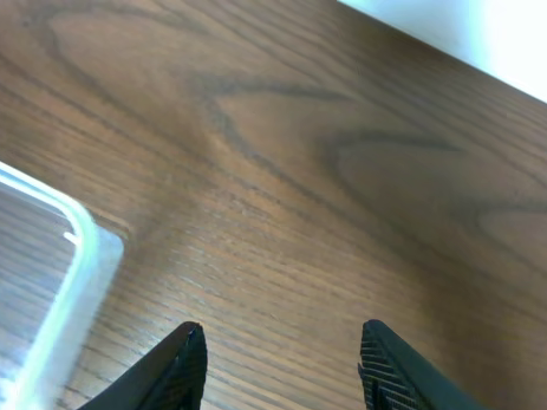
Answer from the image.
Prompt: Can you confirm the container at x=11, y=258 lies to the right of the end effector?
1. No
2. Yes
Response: 1

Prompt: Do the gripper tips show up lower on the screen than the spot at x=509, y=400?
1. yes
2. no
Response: 2

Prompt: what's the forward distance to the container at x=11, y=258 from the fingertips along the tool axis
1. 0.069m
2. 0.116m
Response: 2

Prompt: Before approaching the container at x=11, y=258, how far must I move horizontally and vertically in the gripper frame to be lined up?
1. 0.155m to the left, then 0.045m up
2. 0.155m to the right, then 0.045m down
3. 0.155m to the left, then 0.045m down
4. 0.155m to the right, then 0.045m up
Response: 3

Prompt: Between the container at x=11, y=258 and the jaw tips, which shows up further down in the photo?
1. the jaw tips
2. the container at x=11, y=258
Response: 1

